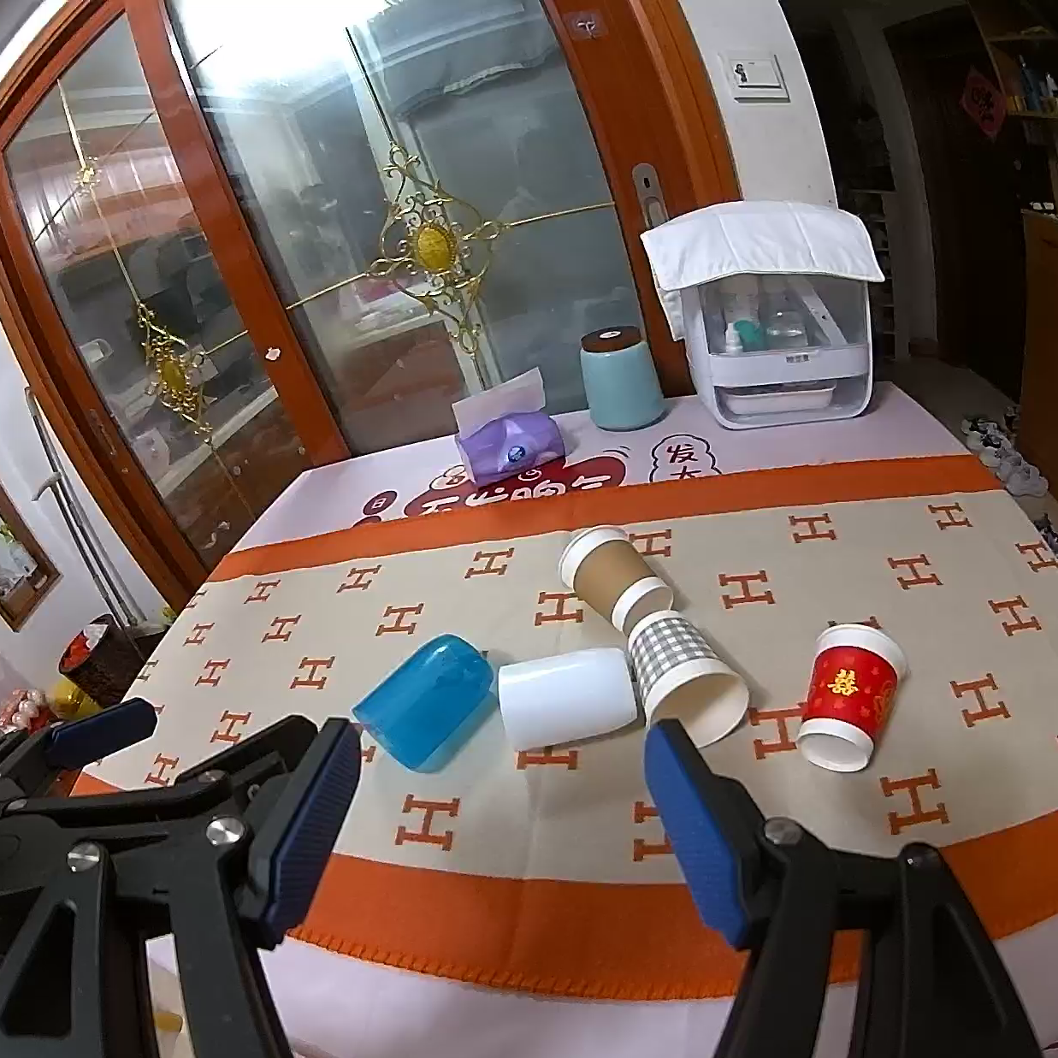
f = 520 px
Input: Would a depth camera at this viewpoint give the translucent blue plastic cup at (412, 712) a greater depth reading than the teal canister?
Output: No.
Input: If a robot mixed up left and right and fetched what it thought was the left one of the teal canister and the red cup at (859, 662) in this image, which would it bring, the red cup at (859, 662) or the teal canister?
Output: The red cup.
Input: Where should a robot be, right or left of the red cup at (859, 662), to push it away from the side edge of the picture it's nearest?
Output: Right.
Input: If a ripple spread out evenly in all directions from the camera, which object would it pass first, the translucent blue plastic cup at (412, 712) or the teal canister?
Output: The translucent blue plastic cup.
